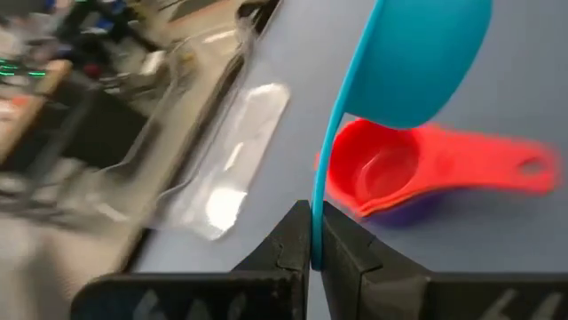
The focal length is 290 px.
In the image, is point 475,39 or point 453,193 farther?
point 453,193

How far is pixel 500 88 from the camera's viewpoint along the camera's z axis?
0.753ft

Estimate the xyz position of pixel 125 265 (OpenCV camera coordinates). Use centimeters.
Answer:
(-24.3, 15.4, 43.1)

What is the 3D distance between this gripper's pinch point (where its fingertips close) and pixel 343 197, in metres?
0.10

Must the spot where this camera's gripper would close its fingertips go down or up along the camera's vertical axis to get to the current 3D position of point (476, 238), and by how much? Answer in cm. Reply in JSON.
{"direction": "down", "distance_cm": 3.2}

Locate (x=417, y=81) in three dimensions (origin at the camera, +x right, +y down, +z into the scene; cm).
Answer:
(4.8, -3.0, 10.5)

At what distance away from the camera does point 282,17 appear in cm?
49.8

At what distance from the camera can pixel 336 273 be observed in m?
0.07

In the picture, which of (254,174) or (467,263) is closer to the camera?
(467,263)

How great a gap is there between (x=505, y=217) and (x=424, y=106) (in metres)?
0.13

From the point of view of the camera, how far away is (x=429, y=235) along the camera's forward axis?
212 mm

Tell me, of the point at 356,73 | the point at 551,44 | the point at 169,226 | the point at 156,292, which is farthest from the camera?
the point at 169,226

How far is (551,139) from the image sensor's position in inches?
7.65

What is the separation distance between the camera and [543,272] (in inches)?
6.81

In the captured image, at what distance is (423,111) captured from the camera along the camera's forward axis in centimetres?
11.5

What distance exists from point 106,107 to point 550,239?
7.032 ft

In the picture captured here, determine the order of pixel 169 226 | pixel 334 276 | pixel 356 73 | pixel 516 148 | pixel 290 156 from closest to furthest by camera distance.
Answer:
pixel 334 276, pixel 356 73, pixel 516 148, pixel 290 156, pixel 169 226

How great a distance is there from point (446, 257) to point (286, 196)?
0.16 metres

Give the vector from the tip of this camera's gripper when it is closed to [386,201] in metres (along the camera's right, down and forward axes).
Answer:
(0.055, 0.006, 0.077)

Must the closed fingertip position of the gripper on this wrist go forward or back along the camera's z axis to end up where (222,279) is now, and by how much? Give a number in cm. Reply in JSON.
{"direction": "back", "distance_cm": 7.4}

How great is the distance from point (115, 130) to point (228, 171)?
185.2cm

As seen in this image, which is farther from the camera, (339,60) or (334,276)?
(339,60)

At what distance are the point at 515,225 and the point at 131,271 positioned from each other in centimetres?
45.3

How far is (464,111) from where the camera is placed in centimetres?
23.8

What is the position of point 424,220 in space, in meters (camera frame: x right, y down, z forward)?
(0.105, 0.044, 0.218)

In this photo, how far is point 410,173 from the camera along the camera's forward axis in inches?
7.70

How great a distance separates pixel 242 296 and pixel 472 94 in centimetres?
27.1
